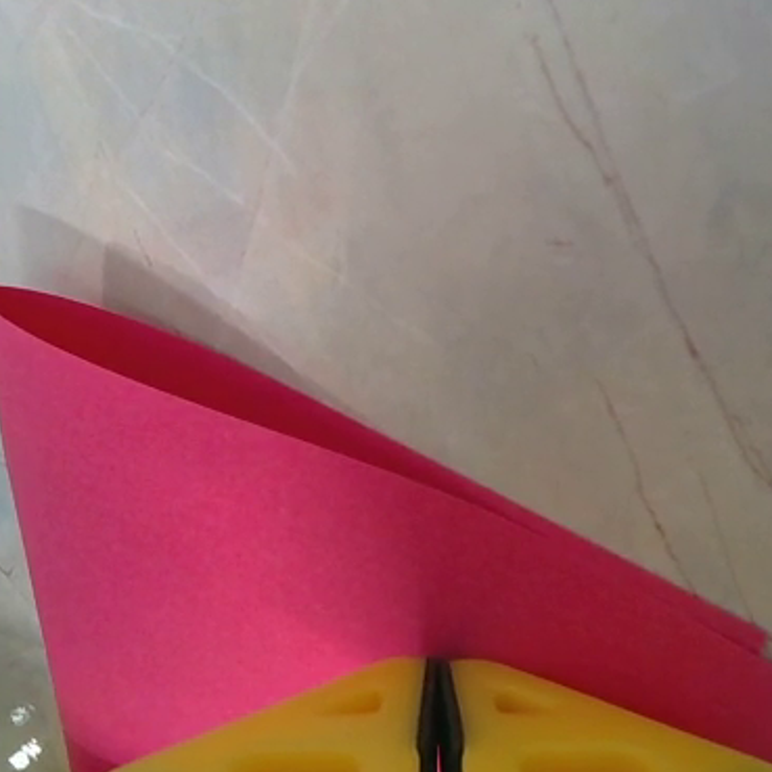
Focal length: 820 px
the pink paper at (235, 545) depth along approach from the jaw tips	1.2 cm
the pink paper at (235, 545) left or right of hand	Left
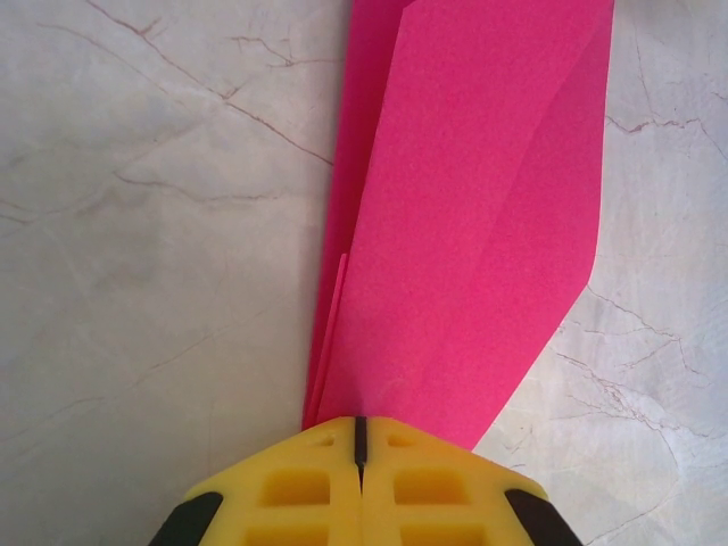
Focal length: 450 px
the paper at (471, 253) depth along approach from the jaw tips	3.2 cm
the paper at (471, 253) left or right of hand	Right
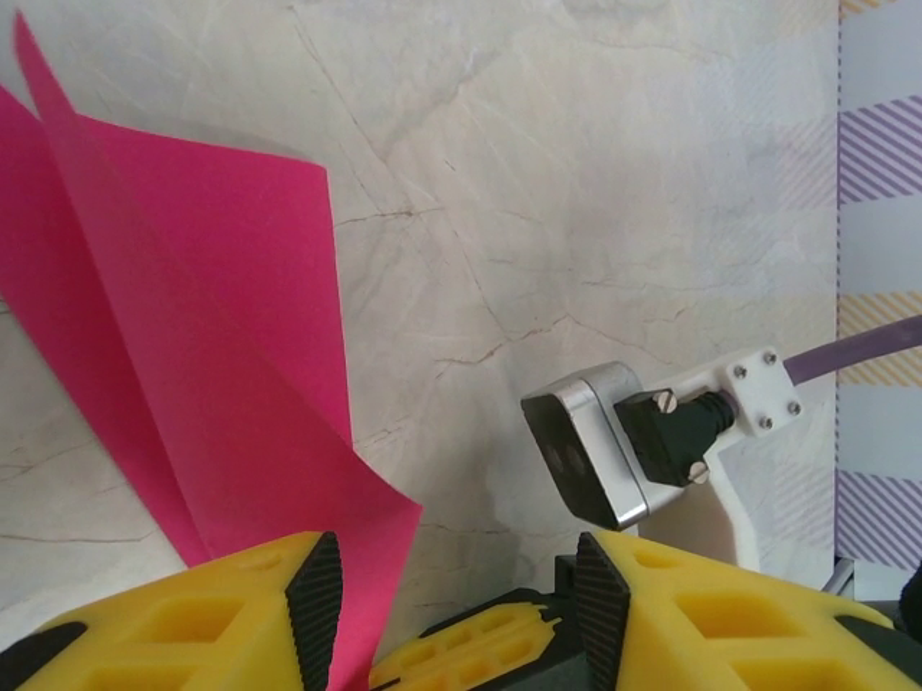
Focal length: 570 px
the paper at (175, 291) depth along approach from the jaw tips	4.4 cm
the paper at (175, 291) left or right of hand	Left
